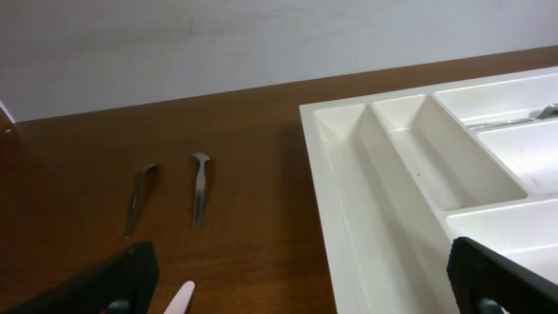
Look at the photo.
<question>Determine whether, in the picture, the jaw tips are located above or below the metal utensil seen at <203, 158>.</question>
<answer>below</answer>
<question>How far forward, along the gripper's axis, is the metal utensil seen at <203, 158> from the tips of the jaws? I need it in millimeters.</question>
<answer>303</answer>
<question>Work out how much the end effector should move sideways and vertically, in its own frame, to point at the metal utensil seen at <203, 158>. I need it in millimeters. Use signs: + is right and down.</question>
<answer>-140, 129</answer>
